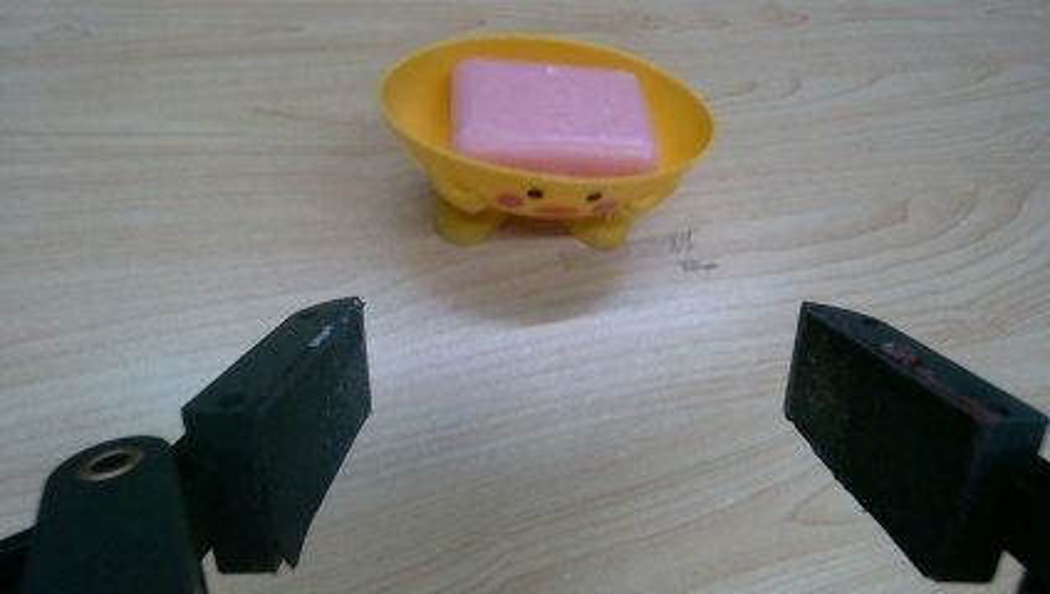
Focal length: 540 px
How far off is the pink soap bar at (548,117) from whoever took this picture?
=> ~19.5 centimetres
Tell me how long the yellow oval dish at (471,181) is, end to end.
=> ~11.7 centimetres
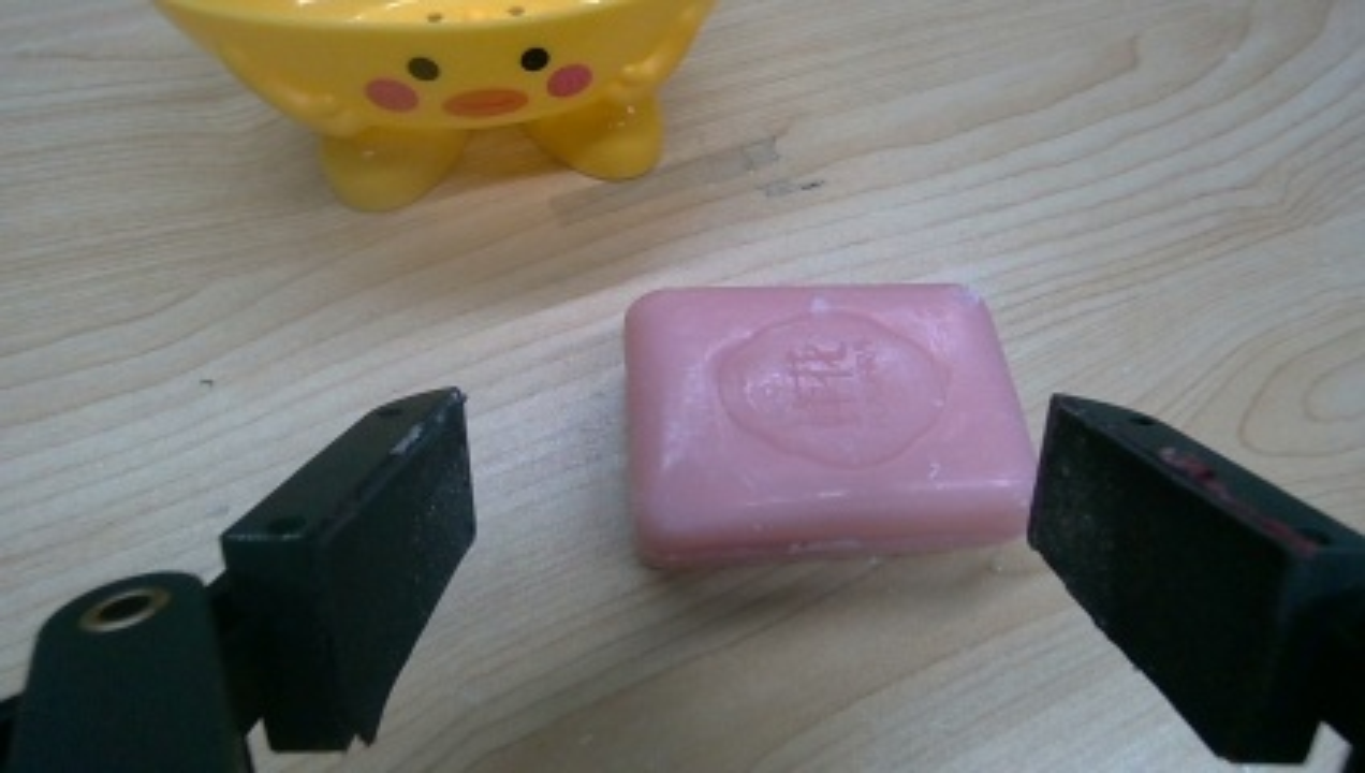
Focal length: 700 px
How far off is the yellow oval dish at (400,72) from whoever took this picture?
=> ~13.2 centimetres
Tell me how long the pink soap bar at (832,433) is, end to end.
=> ~7.4 centimetres
